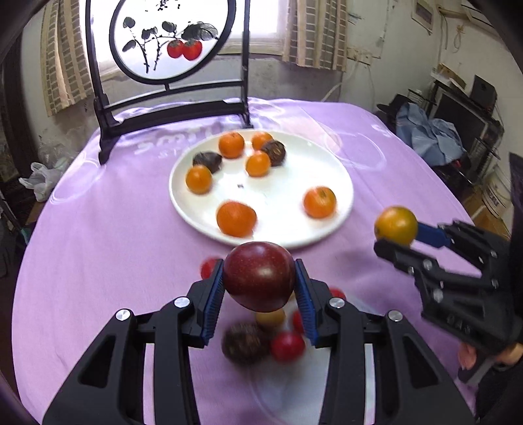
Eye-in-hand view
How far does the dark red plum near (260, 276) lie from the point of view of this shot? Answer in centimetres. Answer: I'd estimate 9.1 centimetres.
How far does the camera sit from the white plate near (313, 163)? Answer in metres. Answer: It's 0.326 metres away.
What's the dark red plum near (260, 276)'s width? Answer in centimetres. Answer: I'd say 3.6 centimetres.
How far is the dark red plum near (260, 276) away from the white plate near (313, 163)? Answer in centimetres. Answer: Close to 27.8 centimetres.
